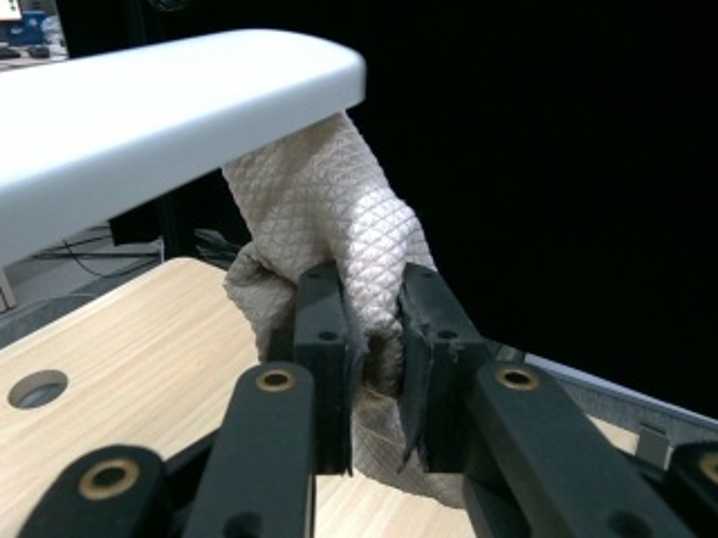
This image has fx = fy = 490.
(1) camera distance: the surface at <420, 386> less than the surface at <149, 276>? Write 1 for yes and 0 for no.
Solution: 1
(2) Distance, the surface at <420, 386> to the surface at <378, 252>? Tell me briefly.
Solution: About 2.8cm.
(3) How far does the camera sit from the cream quilted cloth at <346, 211>? Tell me briefly.
Solution: Depth: 9.9cm.
(4) Distance of the surface at <52, 25> from camera < 70cm? Write 1 for yes and 0 for no.
Solution: 0
(5) What depth would a depth sensor at the camera report for the surface at <378, 252>? Answer in a sentence.
Solution: That's 9.7cm.
